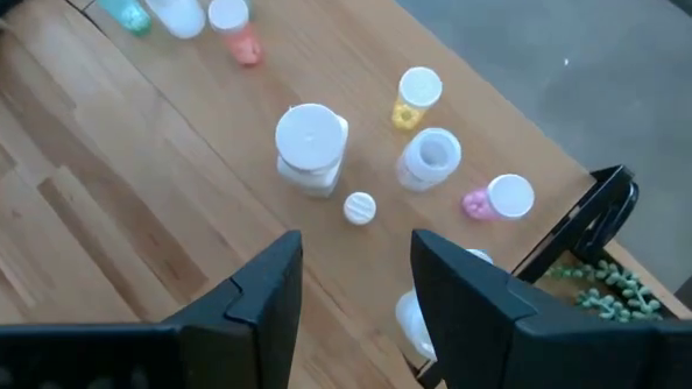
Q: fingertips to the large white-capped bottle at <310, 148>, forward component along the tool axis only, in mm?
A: ~110 millimeters
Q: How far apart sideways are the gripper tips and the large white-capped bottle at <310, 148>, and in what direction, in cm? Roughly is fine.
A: left by 2 centimeters
